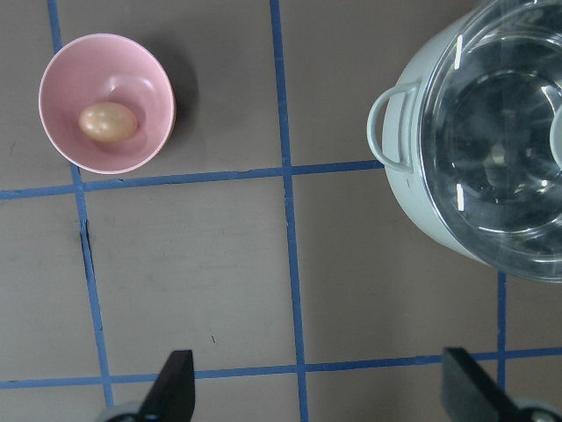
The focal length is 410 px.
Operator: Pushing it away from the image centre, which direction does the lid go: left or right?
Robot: right
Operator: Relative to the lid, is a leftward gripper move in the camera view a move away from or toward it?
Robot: away from
